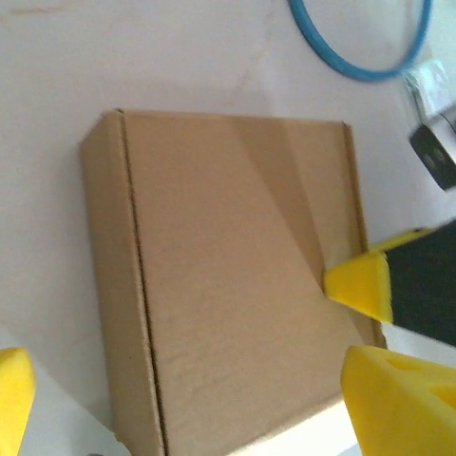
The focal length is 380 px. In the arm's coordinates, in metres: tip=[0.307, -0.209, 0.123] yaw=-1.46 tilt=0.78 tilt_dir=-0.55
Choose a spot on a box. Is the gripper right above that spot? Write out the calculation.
Box: pixel (221, 216)
Going straight down, the gripper lands at: (76, 325)
Gap right in the image ≈ 0.052 m
Gap up in the image ≈ 0.052 m
Image right, in the arm's axes = (cos(yaw), sin(yaw)) = (cos(-1.46), sin(-1.46)) = (0.111, -0.994)
Image up, in the arm's axes = (-sin(yaw), cos(yaw)) = (0.994, 0.111)
Move = gap right * image right + gap up * image up = 0.052 * (0.111, -0.994) + 0.052 * (0.994, 0.111) = (0.057, -0.046) m
New position = tip + move = (0.307, -0.209) + (0.057, -0.046) = (0.364, -0.255) m
Distance to move = sqrt(0.057^2 + (-0.046)^2) = 0.073 m
Lined up (within 0.02 m)? 0.073 >= 0.02, so no
